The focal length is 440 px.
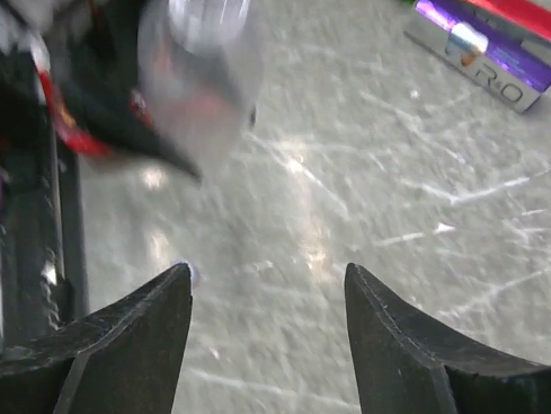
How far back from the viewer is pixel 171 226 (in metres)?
0.524

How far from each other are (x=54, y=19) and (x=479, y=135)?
19.11 inches

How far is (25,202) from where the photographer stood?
1.759 ft

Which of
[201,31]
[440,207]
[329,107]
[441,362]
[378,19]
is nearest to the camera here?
[441,362]

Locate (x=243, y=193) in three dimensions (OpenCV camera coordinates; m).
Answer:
(-0.038, -0.016, 0.533)

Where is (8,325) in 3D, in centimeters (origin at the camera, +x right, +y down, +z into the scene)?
(-29.9, 13.2, 49.2)

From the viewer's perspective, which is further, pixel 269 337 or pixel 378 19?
pixel 378 19

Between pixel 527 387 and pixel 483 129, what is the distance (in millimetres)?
572

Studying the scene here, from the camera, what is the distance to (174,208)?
1.741 ft

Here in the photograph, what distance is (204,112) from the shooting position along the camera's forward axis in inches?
8.98

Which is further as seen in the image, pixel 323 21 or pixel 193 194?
pixel 323 21

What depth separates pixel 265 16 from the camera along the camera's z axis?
0.609 m

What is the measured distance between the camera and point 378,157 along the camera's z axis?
1.778 ft

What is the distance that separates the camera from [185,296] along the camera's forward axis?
0.138 meters

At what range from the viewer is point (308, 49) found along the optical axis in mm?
591

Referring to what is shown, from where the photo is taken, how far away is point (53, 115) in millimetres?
552

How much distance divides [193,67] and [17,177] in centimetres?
44.4

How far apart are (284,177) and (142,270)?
0.198 metres

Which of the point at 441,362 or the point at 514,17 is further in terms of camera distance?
the point at 514,17

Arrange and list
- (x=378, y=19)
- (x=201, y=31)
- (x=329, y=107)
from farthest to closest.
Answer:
(x=378, y=19), (x=329, y=107), (x=201, y=31)

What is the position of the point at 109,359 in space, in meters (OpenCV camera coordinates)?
(-0.031, 0.029, 0.082)

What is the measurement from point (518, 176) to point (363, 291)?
0.499 meters

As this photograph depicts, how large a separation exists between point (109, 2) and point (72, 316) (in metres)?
0.383
